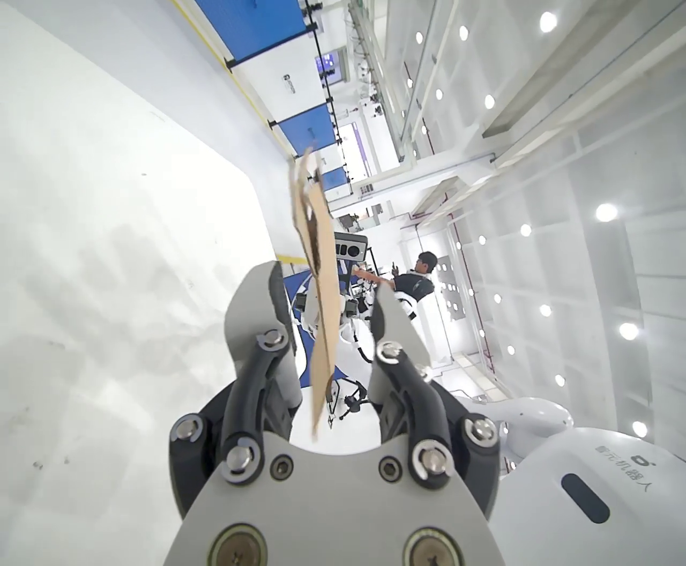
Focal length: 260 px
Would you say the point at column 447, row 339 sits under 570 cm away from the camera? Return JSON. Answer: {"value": false}
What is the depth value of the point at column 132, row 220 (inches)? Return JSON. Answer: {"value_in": 12.4}
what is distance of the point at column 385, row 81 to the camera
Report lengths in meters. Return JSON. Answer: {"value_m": 6.172}
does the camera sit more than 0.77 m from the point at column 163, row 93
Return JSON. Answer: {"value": true}
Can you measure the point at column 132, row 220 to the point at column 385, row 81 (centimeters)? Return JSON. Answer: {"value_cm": 793.5}
